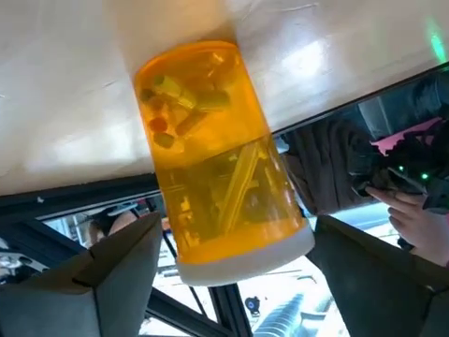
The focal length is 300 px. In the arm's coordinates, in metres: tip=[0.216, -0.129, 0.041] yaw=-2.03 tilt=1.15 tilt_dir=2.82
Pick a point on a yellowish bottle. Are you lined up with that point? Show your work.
Yellowish bottle: at (240, 229)
Going straight down, the gripper lands at: (191, 83)
Error right in the picture ≈ -0.001 m
Error up in the picture ≈ 0.027 m, ignoring height (the point only appears below the landing spot because of the viewpoint)
Picture right, in the arm's axes = (cos(yaw), sin(yaw)) = (cos(-2.03), sin(-2.03)) = (-0.443, -0.896)
Picture up, in the arm's axes = (-sin(yaw), cos(yaw)) = (0.896, -0.443)
Move = error right × picture right + error up × picture up = -0.001 × (-0.443, -0.896) + 0.027 × (0.896, -0.443) = (0.025, -0.011) m
Target = tip + move = (0.216, -0.129) + (0.025, -0.011) = (0.241, -0.140) m
Length of the move = √(0.025² + (-0.011)²) = 0.027 m
Lined up (within 0.02 m)? 0.027 ≥ 0.02, so no
